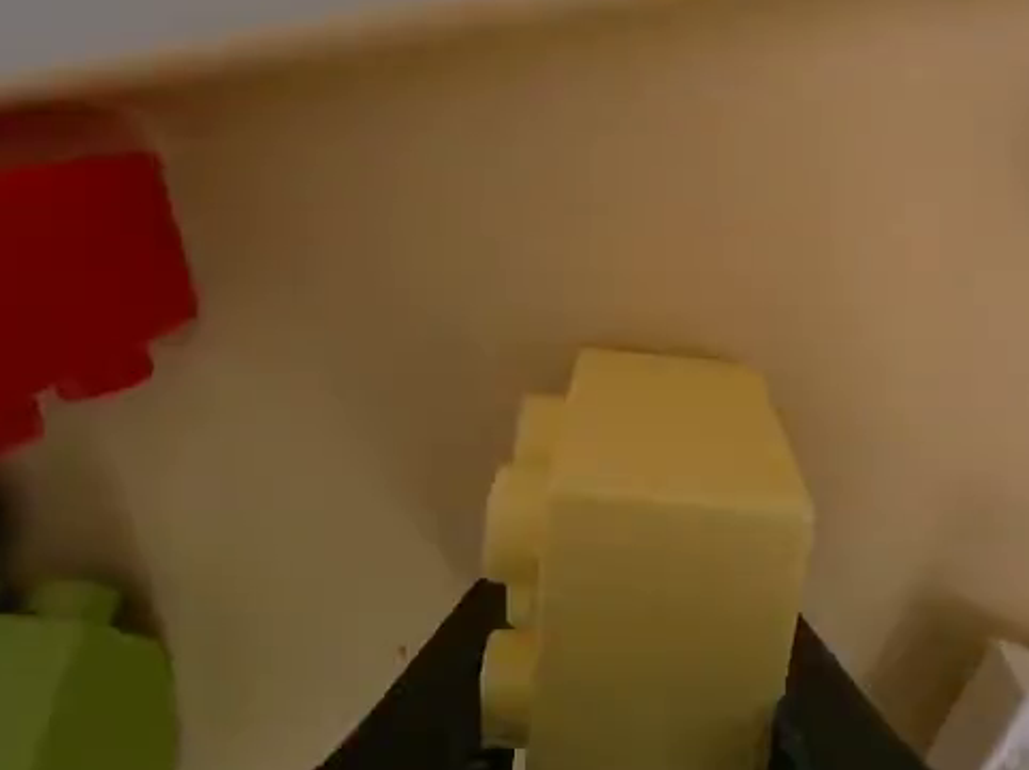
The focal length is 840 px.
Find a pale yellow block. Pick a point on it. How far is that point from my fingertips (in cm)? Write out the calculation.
Where the fingertips would meet: at (620, 615), depth ≈ 9.5 cm
Pale yellow block: at (675, 506), depth ≈ 5.7 cm
Forward = object depth − fingertip depth = 5.7 − 9.5 = -3.8 cm
Right of the fingertips ≈ 0.4 cm
Down from the fingertips ≈ -2.1 cm
Total distance = √(forward² + right² + down²) = √((-3.8)² + 0.4² + (-2.1)²) = 4.4 cm
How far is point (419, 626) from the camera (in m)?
0.104
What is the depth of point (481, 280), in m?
0.090
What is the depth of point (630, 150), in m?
0.084
